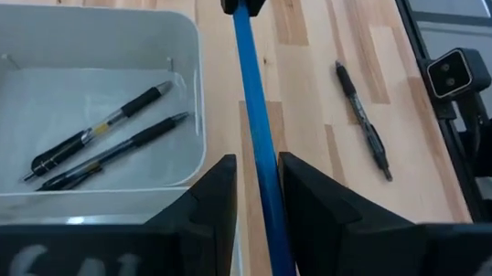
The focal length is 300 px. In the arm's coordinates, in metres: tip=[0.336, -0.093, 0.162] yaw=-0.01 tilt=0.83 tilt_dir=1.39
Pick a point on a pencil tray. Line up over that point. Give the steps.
Pencil tray: at (41, 67)
Going straight down, the gripper lands at: (256, 166)
Gap right in the picture ≈ -0.164 m
Gap up in the picture ≈ 0.136 m
Picture right, in the arm's axes = (cos(yaw), sin(yaw)) = (cos(-0.01), sin(-0.01)) = (1.000, -0.010)
Picture up, in the arm's axes = (-sin(yaw), cos(yaw)) = (0.010, 1.000)
Move = gap right * picture right + gap up * picture up = -0.164 * (1.000, -0.010) + 0.136 * (0.010, 1.000) = (-0.163, 0.138) m
Target = tip + move = (0.336, -0.093) + (-0.163, 0.138) = (0.173, 0.045) m
Length of the move = sqrt((-0.163)^2 + 0.138^2) = 0.214 m
Lined up to begin with (within 0.02 m)? 0.214 >= 0.02, so no
